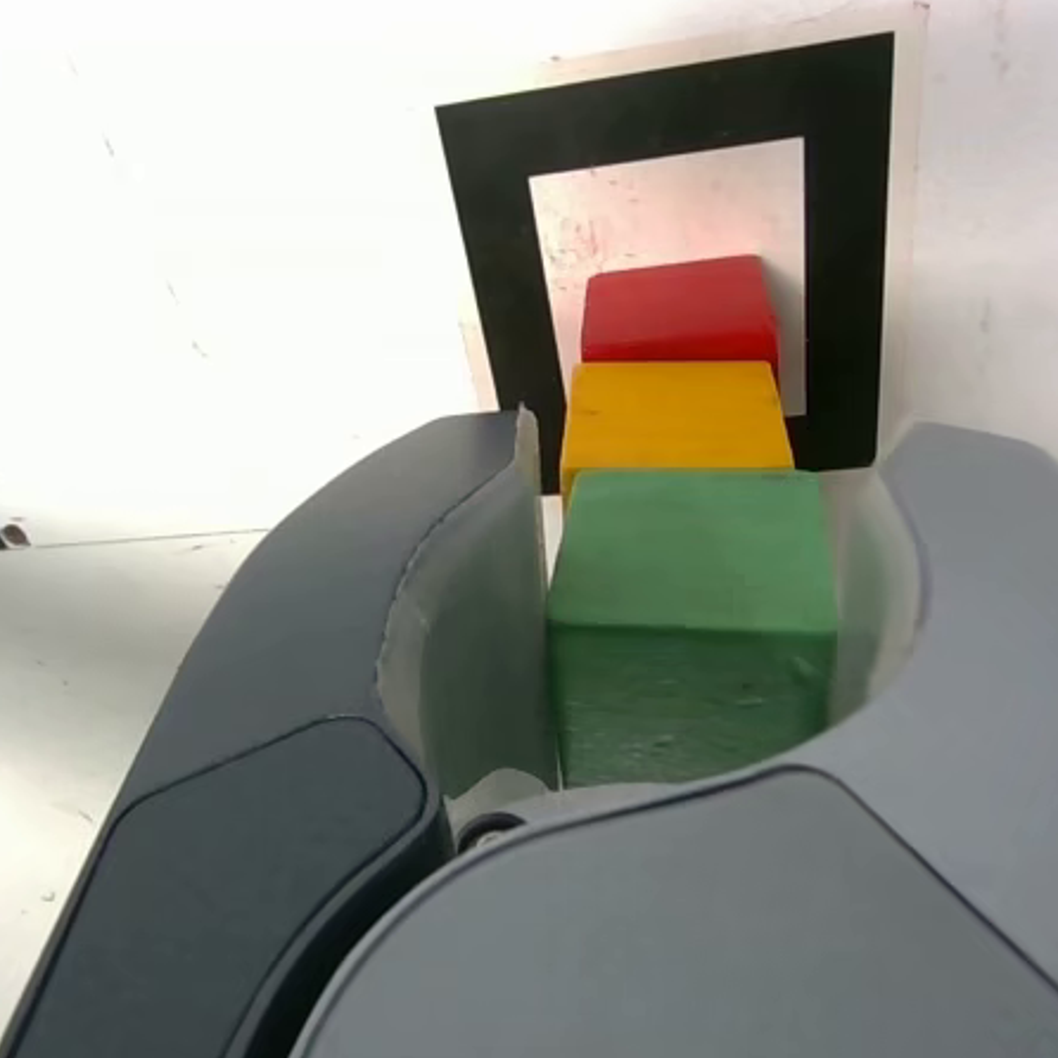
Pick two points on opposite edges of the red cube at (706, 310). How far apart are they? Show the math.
True span ≈ 4.2 cm
Endpoints: (588, 305), (775, 314)
Span in the image = √((775 − 588)² + (314 − 305)²) = 187 px
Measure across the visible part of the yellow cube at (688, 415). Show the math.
True span ≈ 4.1 cm
Endpoints: (565, 434), (779, 402)
Span in the image = √((779 − 565)² + (434 − 402)²) = 216 px
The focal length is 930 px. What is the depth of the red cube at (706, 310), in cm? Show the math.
Depth = focal length × true span / span in the image = 930 × 4.2 / 187 = 20.9 cm
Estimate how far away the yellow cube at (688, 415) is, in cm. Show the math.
Depth = focal length × true span / span in the image = 930 × 4.1 / 216 = 17.7 cm
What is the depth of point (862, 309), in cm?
22.1
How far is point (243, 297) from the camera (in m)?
0.236
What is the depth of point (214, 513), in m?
0.278
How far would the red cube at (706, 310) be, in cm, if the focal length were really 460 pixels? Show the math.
Depth = focal length × true span / span in the image = 460 × 4.2 / 187 = 10.3 cm
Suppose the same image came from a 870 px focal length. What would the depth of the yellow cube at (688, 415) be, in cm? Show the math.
Depth = focal length × true span / span in the image = 870 × 4.1 / 216 = 16.5 cm
